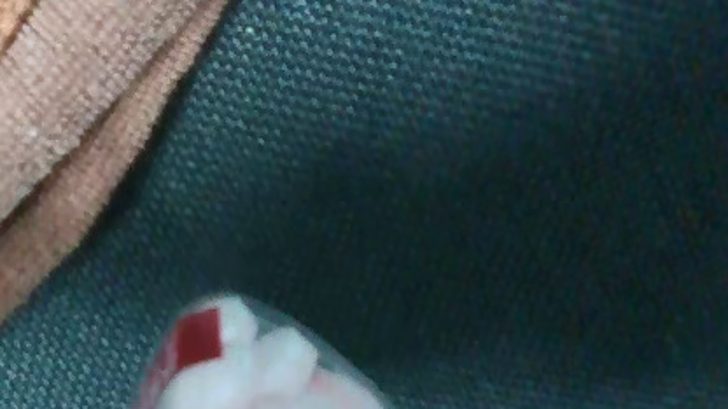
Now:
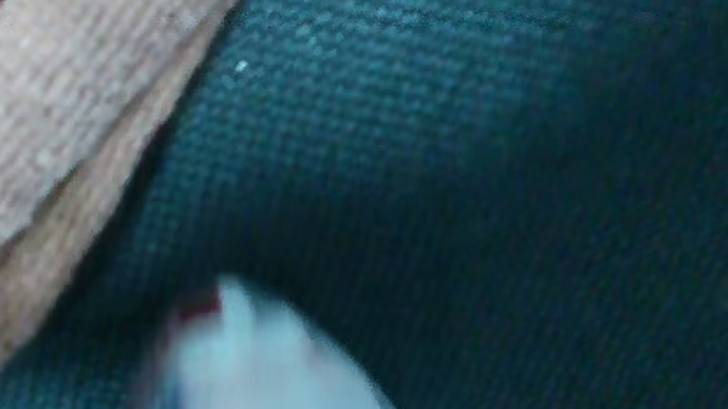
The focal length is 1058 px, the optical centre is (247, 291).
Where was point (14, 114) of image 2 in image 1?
[71, 51]
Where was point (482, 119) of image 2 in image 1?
[450, 77]
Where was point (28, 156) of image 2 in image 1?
[81, 86]
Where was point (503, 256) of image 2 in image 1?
[469, 196]
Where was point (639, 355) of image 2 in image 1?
[587, 286]
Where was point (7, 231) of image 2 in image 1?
[61, 149]
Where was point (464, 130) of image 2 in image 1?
[435, 86]
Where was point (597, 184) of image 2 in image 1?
[548, 134]
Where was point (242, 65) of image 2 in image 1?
[249, 30]
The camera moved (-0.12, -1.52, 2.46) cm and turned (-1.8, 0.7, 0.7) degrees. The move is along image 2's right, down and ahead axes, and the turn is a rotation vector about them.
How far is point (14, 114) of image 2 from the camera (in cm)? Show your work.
Same point in image 1: (71, 51)
Lens distortion: small
Corrected for the turn = (71, 51) rotated by (1.8, -0.7, -0.7) degrees = (53, 18)
Parallax in y = 18 - 114 = -96 px
Pixels from centre = 18 - 291 = -273 px
Depth = (focal length * move down - pixels from centre * move ahead) / parallax = (1058 * (-1.52) - (-273) * 2.46) / (-96) = (-1608.16 - (-671.58)) / (-96) = -936.58 / (-96) = 9.8 cm
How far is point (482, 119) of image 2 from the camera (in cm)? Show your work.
Same point in image 1: (450, 77)
Lens distortion: small
Corrected for the turn = (450, 77) rotated by (1.8, -0.7, -0.7) degrees = (435, 40)
Parallax in y = 40 - 119 = -79 px
Pixels from centre = 40 - 291 = -251 px
Depth = (focal length * move down - pixels from centre * move ahead) / parallax = (1058 * (-1.52) - (-251) * 2.46) / (-79) = (-1608.16 - (-617.46)) / (-79) = -990.7 / (-79) = 12.5 cm
